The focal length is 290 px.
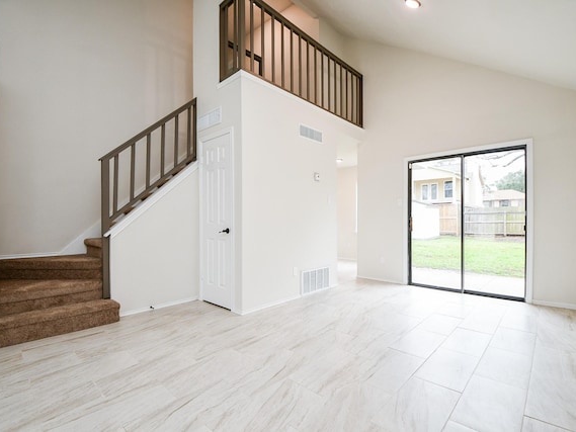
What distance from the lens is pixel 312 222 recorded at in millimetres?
4404

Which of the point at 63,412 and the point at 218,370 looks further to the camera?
the point at 218,370

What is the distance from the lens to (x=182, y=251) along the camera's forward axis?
12.8ft

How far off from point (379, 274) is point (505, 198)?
2.30 metres

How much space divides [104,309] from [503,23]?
5.04 m

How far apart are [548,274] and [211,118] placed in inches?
197

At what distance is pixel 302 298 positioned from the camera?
4.13 meters

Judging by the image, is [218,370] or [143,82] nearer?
[218,370]

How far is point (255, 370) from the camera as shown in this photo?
220 cm

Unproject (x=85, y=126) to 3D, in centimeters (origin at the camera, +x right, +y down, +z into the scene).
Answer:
(-295, -130, 416)

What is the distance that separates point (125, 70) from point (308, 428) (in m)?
5.29

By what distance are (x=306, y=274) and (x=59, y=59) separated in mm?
4594

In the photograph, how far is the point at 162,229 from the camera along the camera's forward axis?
3.69 m

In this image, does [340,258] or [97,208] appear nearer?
[97,208]

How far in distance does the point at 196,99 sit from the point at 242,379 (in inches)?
147

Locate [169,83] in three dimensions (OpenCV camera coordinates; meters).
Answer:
(-2.09, -2.34, 5.04)

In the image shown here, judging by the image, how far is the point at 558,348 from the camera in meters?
2.60

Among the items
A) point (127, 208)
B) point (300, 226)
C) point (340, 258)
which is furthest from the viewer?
point (340, 258)

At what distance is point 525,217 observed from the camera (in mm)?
4013

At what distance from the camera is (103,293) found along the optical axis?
10.7 ft

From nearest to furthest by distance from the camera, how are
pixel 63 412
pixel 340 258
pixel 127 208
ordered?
pixel 63 412, pixel 127 208, pixel 340 258

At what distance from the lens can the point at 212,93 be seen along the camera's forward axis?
394 centimetres

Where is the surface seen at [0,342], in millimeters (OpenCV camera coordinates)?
(-2559, 1126, 2531)
